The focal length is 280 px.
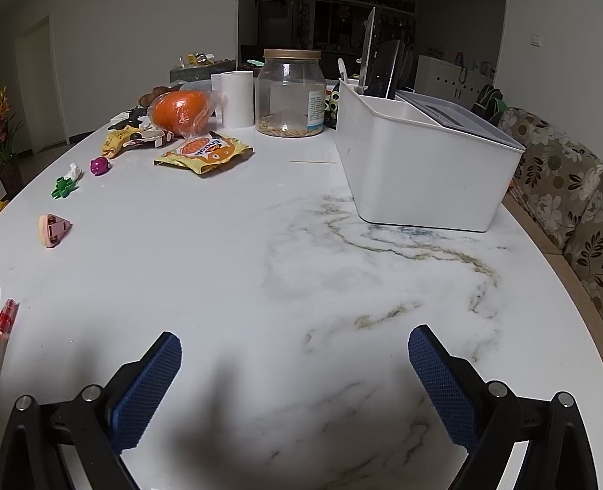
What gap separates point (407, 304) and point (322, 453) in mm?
118

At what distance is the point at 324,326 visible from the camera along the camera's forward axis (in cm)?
17.4

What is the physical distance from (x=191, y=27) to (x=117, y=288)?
3.080 m

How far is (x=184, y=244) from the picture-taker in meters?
0.223

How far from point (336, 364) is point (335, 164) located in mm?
271

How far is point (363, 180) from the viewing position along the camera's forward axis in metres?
0.244

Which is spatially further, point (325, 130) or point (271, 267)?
point (325, 130)

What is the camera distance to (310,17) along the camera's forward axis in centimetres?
408.1

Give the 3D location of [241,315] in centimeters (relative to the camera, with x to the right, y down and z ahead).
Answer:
(-3.8, 4.5, 17.5)

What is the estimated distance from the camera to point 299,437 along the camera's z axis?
0.390ft

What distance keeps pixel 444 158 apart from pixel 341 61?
253 mm

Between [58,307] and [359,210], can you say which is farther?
[359,210]

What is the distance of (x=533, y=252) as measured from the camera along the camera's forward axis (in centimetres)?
24.8

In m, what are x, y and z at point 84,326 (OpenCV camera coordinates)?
(-0.155, 0.057, 0.151)

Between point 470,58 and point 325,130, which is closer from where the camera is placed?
point 325,130

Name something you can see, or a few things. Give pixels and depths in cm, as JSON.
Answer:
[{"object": "jar", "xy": [291, 94], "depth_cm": 39.7}, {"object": "yellow snack bag", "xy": [204, 151], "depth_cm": 33.3}, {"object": "white bin", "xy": [426, 174], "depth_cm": 21.9}]

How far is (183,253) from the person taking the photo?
21.5cm

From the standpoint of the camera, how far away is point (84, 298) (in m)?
0.169
